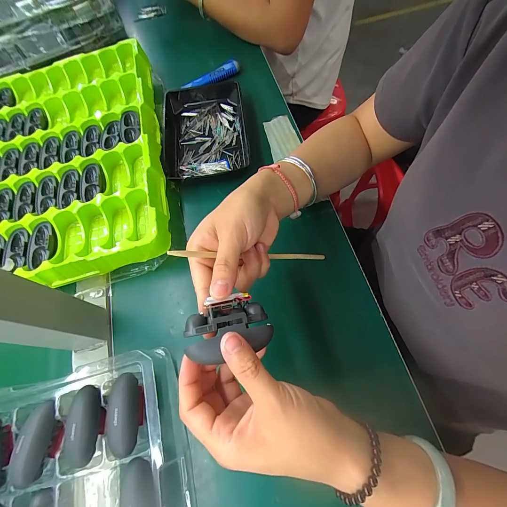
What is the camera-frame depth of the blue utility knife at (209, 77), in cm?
46.8
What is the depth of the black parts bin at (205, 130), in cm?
42.1
